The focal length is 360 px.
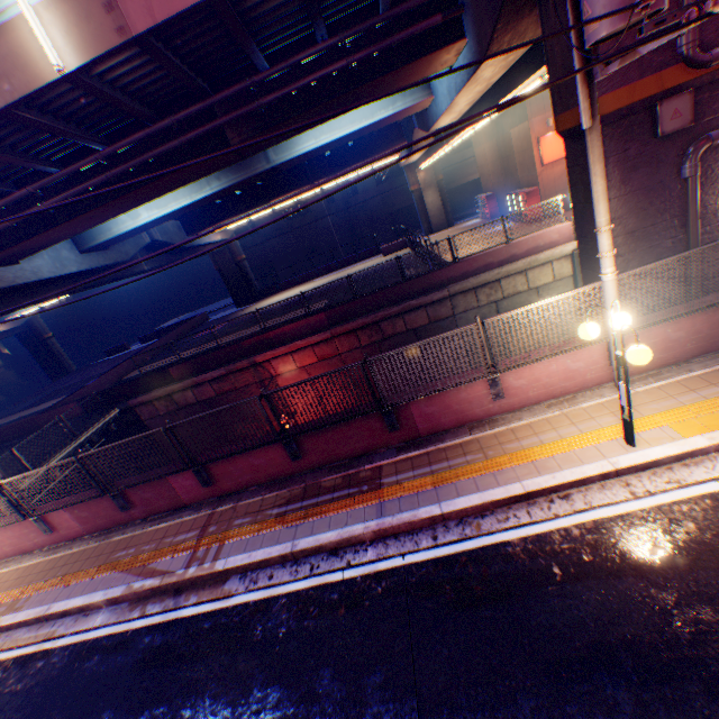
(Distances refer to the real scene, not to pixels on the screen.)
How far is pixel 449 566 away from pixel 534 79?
504 inches

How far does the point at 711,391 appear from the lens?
20.4ft

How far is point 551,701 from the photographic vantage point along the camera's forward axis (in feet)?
12.1

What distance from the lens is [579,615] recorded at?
13.9 ft

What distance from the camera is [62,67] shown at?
7250 mm

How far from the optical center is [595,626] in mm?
4086

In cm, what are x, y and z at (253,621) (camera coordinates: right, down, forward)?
(-168, 414, 568)

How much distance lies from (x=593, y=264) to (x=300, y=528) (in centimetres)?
873

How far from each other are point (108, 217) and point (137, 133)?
12.5 feet

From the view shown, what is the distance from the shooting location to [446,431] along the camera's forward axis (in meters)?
7.75

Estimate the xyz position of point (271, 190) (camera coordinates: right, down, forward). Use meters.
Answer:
(-6.46, -12.38, 26.33)

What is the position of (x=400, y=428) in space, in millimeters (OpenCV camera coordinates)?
(895, 1507, 7844)

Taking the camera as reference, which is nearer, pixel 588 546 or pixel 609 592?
pixel 609 592

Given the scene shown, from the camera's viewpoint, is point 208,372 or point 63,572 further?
point 208,372

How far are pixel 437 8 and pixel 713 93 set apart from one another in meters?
6.83

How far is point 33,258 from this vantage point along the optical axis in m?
15.0

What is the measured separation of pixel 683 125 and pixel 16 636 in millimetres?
16355

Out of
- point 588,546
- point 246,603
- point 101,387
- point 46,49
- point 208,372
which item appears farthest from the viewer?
point 101,387

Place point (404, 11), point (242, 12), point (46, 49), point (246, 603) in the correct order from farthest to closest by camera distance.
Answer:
point (404, 11) > point (242, 12) > point (46, 49) > point (246, 603)

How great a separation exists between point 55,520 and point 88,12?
37.1 feet

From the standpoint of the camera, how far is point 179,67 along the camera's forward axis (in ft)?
27.7

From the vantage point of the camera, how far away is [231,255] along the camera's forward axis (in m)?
38.1
